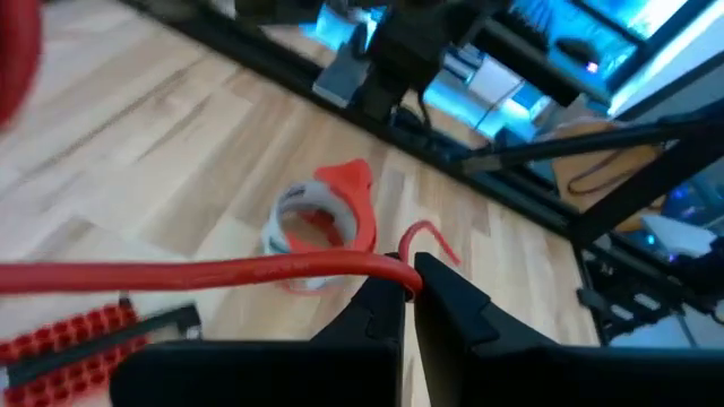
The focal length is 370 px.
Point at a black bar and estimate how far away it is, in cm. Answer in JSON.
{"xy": [697, 150], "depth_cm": 42.6}
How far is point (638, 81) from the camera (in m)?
2.70
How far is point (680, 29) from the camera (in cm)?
253.0
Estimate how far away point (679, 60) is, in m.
2.49
